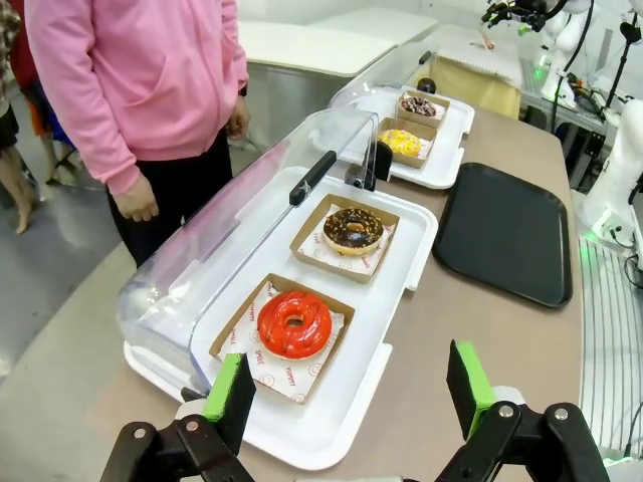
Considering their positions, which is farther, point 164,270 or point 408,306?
point 408,306

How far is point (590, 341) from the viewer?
605 mm

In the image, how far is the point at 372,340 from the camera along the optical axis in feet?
1.509

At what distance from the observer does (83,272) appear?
62.02 inches

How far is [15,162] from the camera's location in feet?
5.326

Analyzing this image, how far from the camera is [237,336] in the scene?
0.450 metres

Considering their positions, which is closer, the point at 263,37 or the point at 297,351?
the point at 297,351

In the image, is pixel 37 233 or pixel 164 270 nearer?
pixel 164 270

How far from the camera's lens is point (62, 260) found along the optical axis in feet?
5.302

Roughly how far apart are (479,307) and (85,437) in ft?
4.509

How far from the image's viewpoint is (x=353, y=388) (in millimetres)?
414

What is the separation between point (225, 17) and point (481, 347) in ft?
2.774

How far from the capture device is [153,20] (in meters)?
0.516

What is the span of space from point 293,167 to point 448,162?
0.477 metres

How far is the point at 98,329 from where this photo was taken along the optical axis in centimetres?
134.5

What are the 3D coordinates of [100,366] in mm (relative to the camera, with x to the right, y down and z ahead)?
(-892, 484, 1233)

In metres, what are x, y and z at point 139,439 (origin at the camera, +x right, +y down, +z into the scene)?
(-0.052, 0.055, 0.084)

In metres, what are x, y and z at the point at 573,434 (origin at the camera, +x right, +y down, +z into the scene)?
(0.070, 0.052, 0.074)

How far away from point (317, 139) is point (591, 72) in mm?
2225

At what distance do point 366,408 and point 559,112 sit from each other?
1844mm

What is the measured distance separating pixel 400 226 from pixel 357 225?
0.087 meters

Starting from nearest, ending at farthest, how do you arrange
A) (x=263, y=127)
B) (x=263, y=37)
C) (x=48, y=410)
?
(x=48, y=410) < (x=263, y=37) < (x=263, y=127)

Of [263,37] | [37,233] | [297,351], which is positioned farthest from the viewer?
[37,233]
